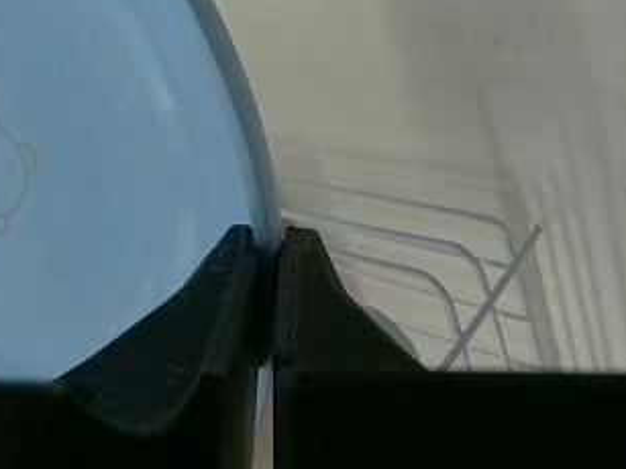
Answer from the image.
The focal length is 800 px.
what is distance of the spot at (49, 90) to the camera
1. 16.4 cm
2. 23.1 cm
1
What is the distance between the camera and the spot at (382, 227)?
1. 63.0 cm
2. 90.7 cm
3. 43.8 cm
3
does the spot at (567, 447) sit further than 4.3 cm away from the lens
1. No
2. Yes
1
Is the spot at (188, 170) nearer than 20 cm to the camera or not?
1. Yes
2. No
1
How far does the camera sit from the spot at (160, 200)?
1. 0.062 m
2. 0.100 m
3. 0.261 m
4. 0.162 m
4
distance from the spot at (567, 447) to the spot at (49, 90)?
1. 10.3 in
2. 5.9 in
2
